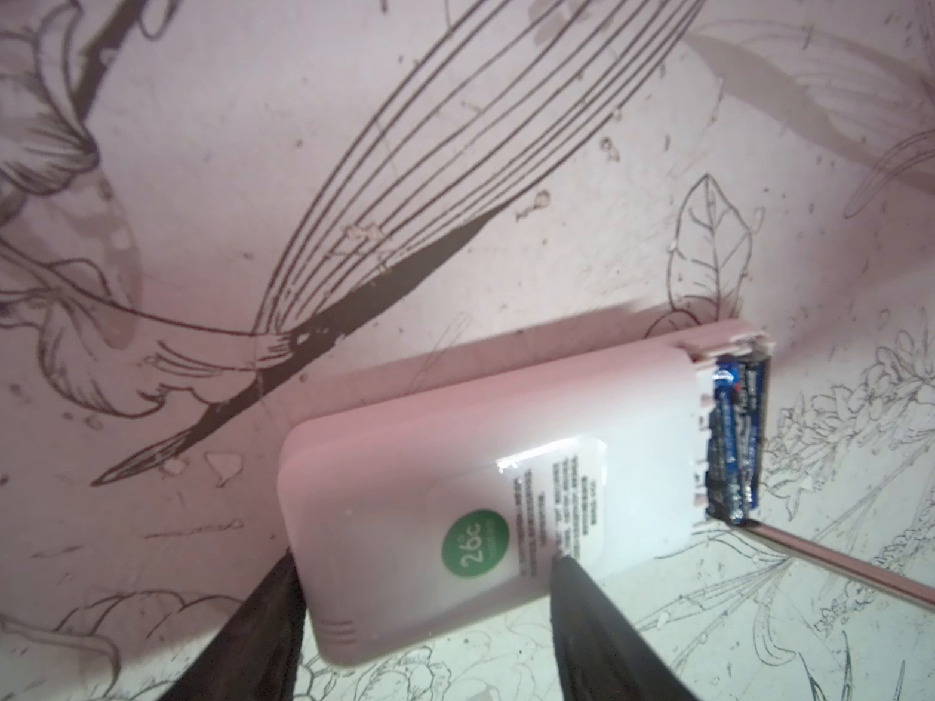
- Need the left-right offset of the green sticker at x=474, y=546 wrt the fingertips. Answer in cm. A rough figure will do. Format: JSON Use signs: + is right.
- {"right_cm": 1}
